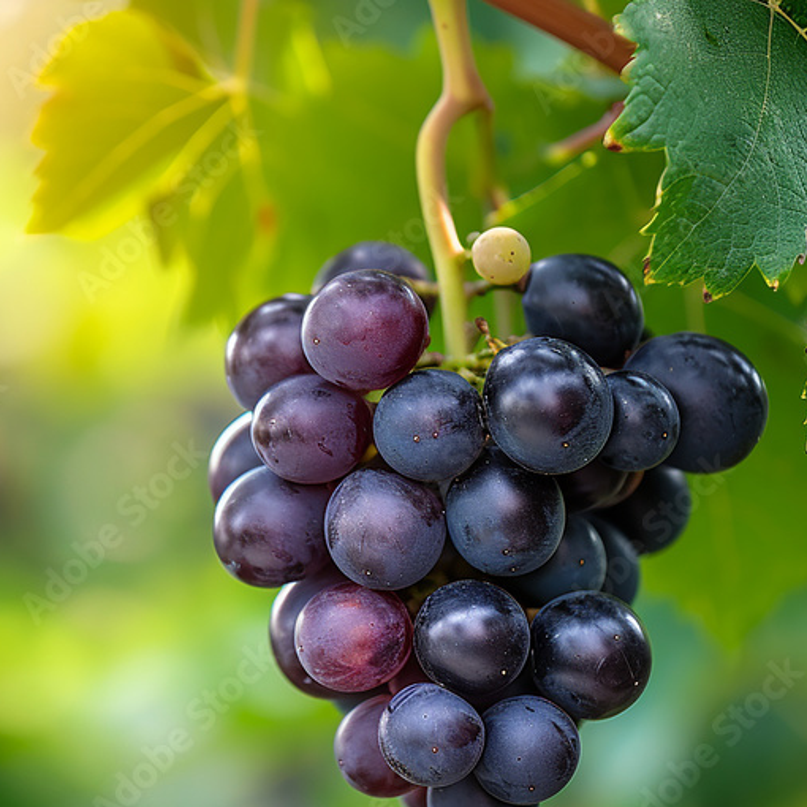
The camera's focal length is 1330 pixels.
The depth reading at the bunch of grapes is 0.184 m.
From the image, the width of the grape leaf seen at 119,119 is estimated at 0.048 m.
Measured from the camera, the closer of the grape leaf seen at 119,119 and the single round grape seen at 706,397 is the single round grape.
